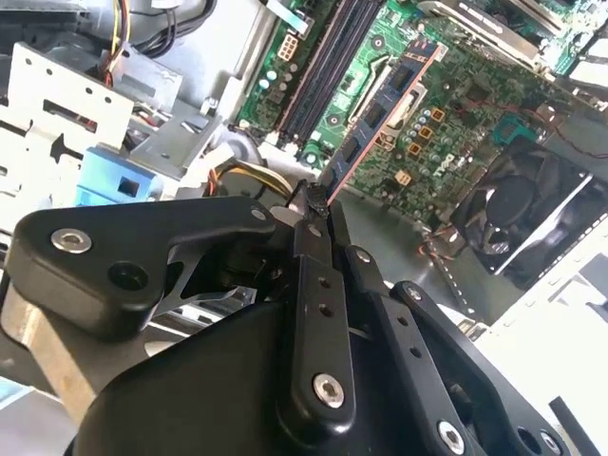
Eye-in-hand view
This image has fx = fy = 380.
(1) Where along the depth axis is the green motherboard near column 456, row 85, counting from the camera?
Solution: That's 341 mm.
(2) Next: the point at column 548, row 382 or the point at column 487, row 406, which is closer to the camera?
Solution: The point at column 487, row 406 is nearer the lens.
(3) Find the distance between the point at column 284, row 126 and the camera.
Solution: 349 mm, roughly.
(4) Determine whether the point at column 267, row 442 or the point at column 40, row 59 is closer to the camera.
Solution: The point at column 267, row 442 is nearer.
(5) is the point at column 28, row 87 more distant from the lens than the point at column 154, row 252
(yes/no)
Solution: yes
